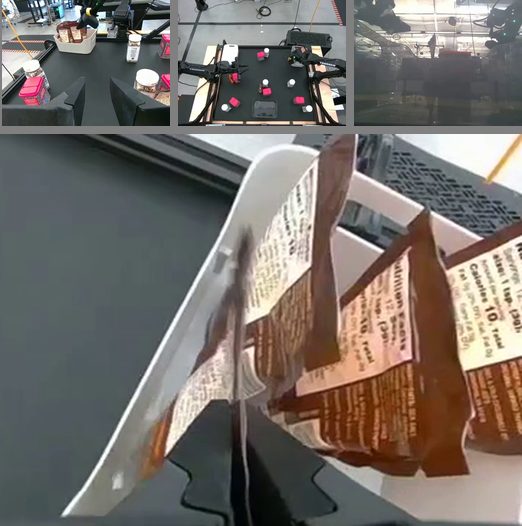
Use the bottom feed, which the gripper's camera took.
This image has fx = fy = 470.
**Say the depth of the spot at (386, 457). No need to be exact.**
~15 centimeters.

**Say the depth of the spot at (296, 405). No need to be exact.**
~20 centimeters.

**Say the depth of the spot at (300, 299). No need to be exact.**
~15 centimeters.

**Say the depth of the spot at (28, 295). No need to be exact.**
~22 centimeters.

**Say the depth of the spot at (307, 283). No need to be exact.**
~14 centimeters.

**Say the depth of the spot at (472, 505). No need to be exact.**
~19 centimeters.

